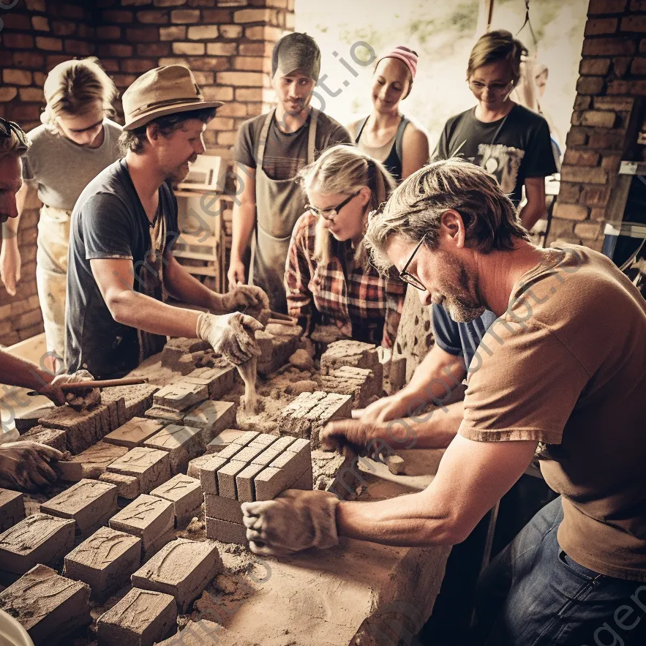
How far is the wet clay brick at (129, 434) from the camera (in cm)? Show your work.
Opposite edges: (103, 441), (163, 426)
True span ≈ 28.7 cm
Span in pixels = sqrt((163 - 103)^2 + (441 - 426)^2) = 62 px
Focal length ≈ 620 px
Distance = focal length * true span / span in pixels = 620 * 28.7 / 62 = 287.0 cm
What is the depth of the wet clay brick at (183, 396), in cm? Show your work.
Opposite edges: (153, 394), (208, 398)
True span ≈ 27.3 cm
Span in pixels = sqrt((208 - 153)^2 + (398 - 394)^2) = 55 px
Distance = focal length * true span / span in pixels = 620 * 27.3 / 55 = 307.7 cm
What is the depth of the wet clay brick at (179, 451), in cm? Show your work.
Opposite edges: (143, 443), (204, 447)
True span ≈ 27.6 cm
Span in pixels = sqrt((204 - 143)^2 + (447 - 443)^2) = 61 px
Distance = focal length * true span / span in pixels = 620 * 27.6 / 61 = 280.5 cm
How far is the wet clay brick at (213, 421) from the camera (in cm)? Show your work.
Opposite edges: (183, 423), (236, 407)
True span ≈ 26.8 cm
Span in pixels = sqrt((236 - 183)^2 + (423 - 407)^2) = 55 px
Distance = focal length * true span / span in pixels = 620 * 26.8 / 55 = 302.1 cm
